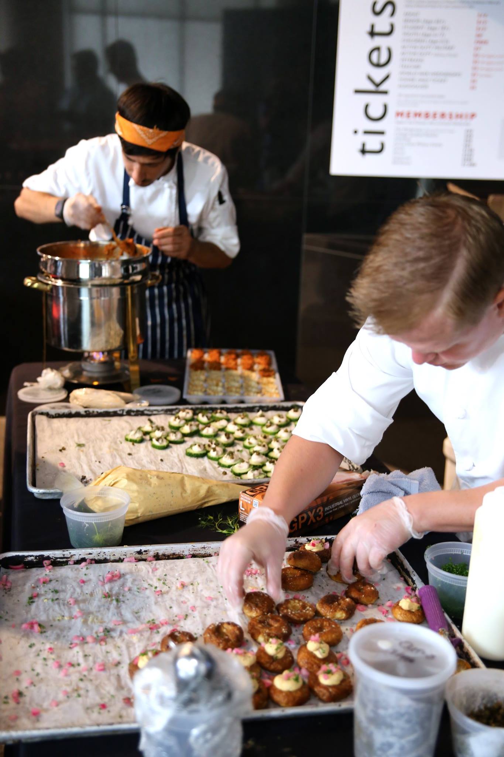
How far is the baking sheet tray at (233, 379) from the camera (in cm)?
259.0
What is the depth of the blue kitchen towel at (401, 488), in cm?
168.9
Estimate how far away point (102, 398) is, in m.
2.482
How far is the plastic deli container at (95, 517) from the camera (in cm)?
156.6
